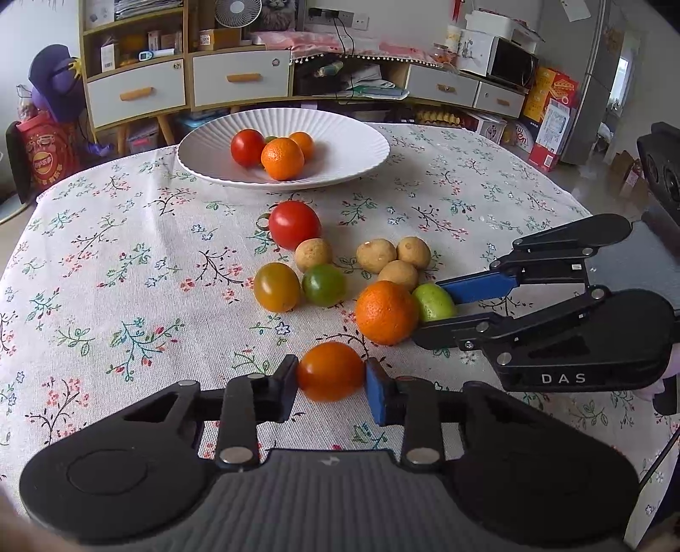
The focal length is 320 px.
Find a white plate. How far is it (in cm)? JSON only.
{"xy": [204, 153], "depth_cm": 27.1}
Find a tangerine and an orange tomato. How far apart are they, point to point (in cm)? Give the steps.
Tangerine: pixel (386, 312), depth ≈ 16.3 cm
Orange tomato: pixel (330, 372), depth ≈ 13.5 cm
Offset across the image ≈ 3.8 cm
Depth offset = 16.3 − 13.5 = 2.8 cm
Distance = √(offset across the image² + depth offset²) = √(3.8² + 2.8²) = 4.7 cm
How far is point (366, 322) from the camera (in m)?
0.167
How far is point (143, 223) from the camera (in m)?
0.235
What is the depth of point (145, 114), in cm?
83.6
